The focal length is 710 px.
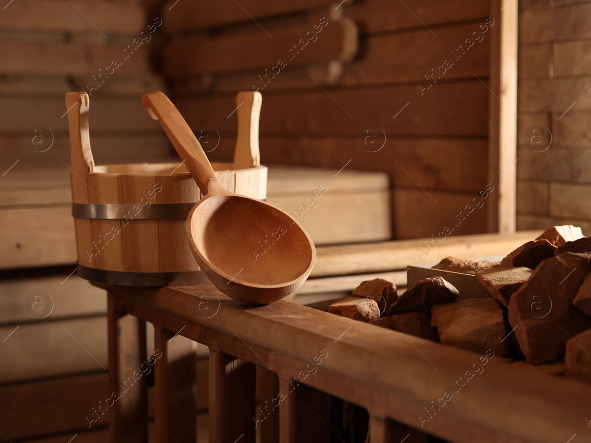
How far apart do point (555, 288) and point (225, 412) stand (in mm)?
605

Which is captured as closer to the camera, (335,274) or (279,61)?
(335,274)

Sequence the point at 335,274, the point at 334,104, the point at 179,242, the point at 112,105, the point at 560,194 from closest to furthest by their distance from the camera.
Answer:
the point at 179,242, the point at 335,274, the point at 560,194, the point at 334,104, the point at 112,105

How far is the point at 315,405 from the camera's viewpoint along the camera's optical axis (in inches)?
44.3

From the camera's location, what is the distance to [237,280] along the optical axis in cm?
111

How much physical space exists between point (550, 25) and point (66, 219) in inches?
64.3

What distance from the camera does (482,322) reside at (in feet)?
3.36

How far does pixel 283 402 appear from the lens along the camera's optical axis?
1.09 metres

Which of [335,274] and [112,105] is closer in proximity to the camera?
[335,274]

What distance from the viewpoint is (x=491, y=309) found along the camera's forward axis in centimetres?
106

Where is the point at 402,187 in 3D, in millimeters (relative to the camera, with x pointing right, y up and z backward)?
(417, 132, -2772)

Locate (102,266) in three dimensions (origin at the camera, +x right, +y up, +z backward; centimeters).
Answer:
(-36, -9, -133)

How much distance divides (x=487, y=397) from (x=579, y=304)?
0.76ft

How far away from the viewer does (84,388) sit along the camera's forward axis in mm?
2487

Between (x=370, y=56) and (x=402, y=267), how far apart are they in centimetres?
121

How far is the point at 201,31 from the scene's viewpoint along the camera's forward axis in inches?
155

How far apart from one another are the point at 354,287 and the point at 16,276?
1.25 m

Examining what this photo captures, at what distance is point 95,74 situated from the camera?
13.2 ft

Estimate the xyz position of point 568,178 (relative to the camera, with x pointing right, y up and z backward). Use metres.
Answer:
(0.80, 0.12, -2.07)

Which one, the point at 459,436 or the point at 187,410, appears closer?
the point at 459,436

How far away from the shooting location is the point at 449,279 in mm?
1300

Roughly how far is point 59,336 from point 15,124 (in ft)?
6.35

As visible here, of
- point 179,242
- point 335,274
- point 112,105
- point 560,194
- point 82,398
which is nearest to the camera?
point 179,242
